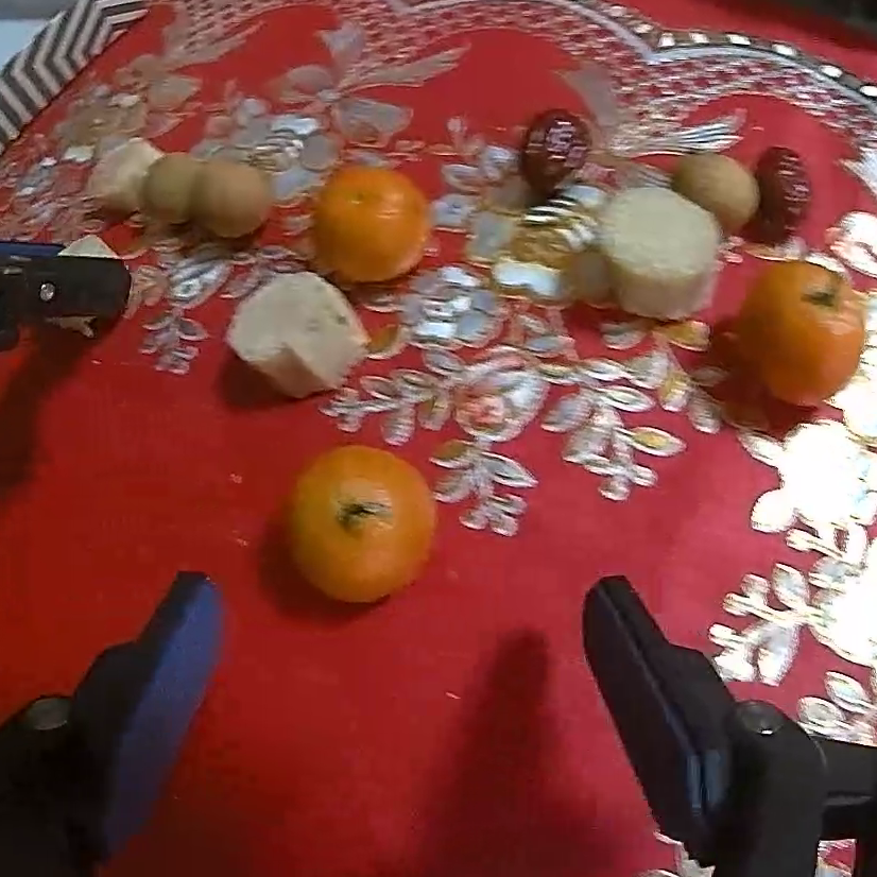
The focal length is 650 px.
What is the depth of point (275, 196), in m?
0.21
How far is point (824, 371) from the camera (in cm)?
12.5
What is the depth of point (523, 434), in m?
0.16
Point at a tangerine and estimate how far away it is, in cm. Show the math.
Pixel: (360, 537)
Endpoints: (339, 601), (377, 449)
Apparent size = √((377 − 339)² + (601 − 449)²) = 157 px
True size ≈ 3.3 cm
Depth = focal length × true size / apparent size = 650 × 3.3 / 157 = 13.7 cm
